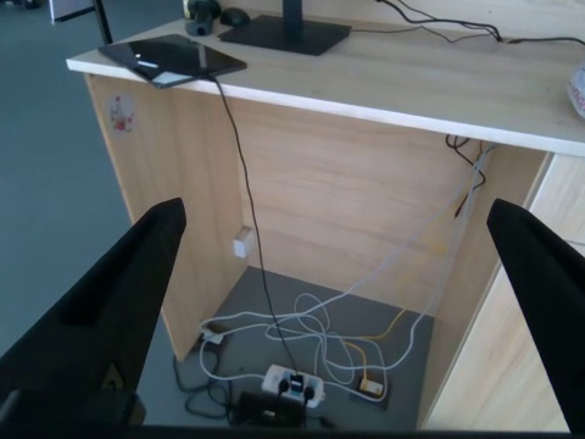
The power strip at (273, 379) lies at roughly 109.2cm from the camera.
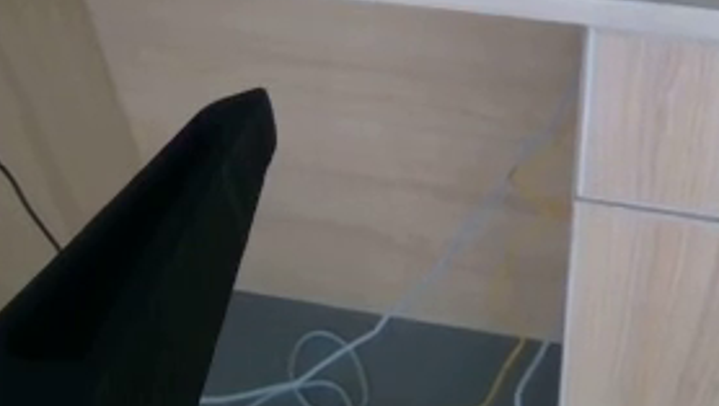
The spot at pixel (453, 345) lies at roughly 126.5cm from the camera.
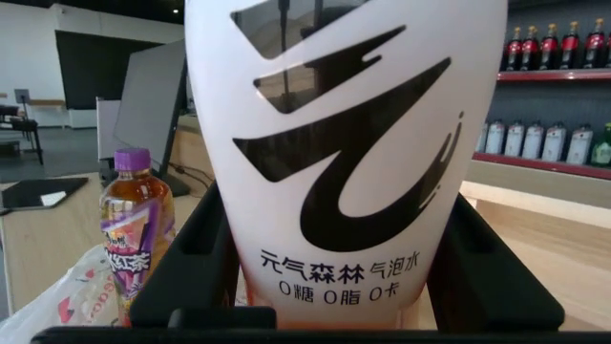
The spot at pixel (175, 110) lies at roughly 72.1cm from the camera.
